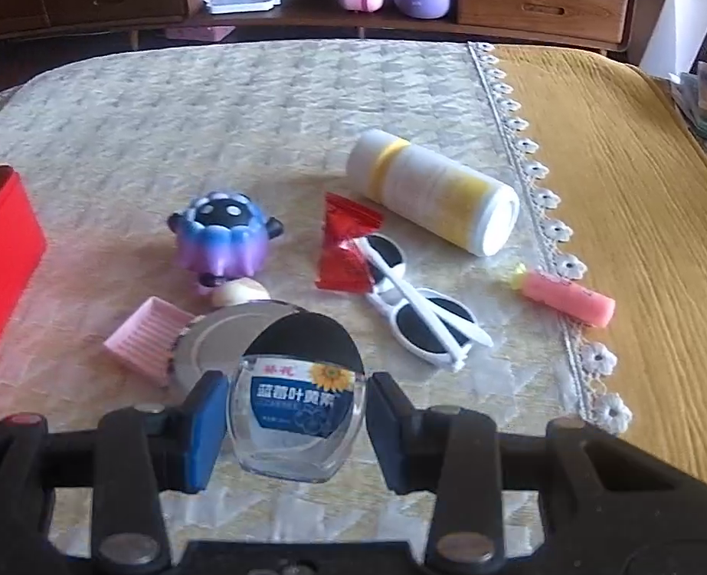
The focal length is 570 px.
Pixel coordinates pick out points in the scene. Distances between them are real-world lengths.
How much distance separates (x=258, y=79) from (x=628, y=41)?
1.352 metres

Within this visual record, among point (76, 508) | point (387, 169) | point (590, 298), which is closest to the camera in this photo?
point (76, 508)

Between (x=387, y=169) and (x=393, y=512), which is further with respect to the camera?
(x=387, y=169)

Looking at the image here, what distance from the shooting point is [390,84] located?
50.4 centimetres

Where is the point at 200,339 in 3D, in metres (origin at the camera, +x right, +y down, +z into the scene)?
(-0.069, 0.024, 0.254)

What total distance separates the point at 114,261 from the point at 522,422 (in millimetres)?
258

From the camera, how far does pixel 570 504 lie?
6.9 cm

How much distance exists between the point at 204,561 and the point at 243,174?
1.227 feet

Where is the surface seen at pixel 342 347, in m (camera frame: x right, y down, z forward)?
(-0.003, 0.016, 0.154)

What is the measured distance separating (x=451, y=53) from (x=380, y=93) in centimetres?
12.6

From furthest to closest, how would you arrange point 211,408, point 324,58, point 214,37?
point 214,37, point 324,58, point 211,408

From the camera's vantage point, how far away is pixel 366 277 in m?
0.304

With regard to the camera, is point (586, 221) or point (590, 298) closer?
point (590, 298)

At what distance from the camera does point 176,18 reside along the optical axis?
5.319 ft

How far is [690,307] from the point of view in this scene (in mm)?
303

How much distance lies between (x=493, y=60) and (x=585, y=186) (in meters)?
0.228

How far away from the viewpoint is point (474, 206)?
309 millimetres

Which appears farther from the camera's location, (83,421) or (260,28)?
(260,28)

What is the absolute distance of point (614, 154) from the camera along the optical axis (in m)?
0.420

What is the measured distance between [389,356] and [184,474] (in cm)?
19.8

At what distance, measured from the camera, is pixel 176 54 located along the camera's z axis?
0.558 m

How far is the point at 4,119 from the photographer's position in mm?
494

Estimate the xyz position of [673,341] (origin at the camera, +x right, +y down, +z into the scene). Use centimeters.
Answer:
(18.1, 3.3, 28.5)
